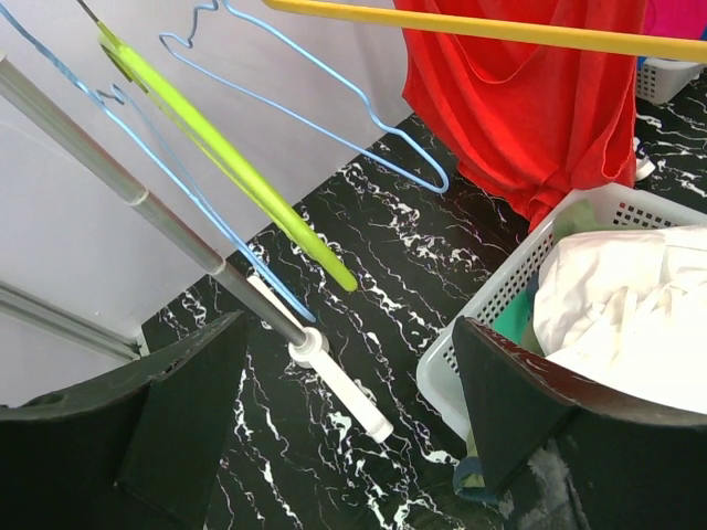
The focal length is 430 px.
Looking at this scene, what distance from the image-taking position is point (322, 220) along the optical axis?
80.5 centimetres

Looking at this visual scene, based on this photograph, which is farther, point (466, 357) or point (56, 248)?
point (56, 248)

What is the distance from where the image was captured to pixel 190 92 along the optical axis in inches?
24.17

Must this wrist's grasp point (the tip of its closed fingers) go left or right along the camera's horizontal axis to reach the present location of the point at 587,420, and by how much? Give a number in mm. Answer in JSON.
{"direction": "right", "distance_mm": 36}

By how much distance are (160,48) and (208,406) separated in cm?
59.6

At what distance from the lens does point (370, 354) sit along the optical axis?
63.6 cm

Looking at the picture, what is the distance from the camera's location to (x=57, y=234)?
0.639 m

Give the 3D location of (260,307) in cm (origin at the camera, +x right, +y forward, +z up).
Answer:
(-11.9, 54.0, -4.8)

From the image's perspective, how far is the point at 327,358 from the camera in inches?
25.04

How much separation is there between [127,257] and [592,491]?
2.602 feet

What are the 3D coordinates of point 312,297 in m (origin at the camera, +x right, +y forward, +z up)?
(-0.072, 0.726, -0.048)

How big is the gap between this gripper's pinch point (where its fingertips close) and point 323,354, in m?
0.505

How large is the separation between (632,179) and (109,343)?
879 mm

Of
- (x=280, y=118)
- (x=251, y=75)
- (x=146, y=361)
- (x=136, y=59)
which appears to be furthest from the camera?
(x=280, y=118)

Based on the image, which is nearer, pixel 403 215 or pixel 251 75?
pixel 251 75

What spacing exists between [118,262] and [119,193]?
16.58 inches

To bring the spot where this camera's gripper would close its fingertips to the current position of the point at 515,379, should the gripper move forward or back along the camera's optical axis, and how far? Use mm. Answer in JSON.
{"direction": "back", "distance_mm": 54}

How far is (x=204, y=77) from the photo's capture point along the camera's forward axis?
0.612m

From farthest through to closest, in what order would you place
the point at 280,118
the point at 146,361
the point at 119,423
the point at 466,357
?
the point at 280,118 → the point at 466,357 → the point at 146,361 → the point at 119,423

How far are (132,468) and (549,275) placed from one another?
439 millimetres

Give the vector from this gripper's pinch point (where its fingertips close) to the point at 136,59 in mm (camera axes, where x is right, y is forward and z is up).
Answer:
(-150, 146, 165)

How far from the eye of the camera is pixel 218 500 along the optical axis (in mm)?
607

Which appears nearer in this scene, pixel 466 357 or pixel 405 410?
pixel 466 357

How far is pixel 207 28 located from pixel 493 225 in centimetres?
49.7

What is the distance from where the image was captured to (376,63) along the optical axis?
0.749m

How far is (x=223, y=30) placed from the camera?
585 millimetres

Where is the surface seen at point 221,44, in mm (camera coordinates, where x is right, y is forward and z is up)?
(-187, 596, 313)
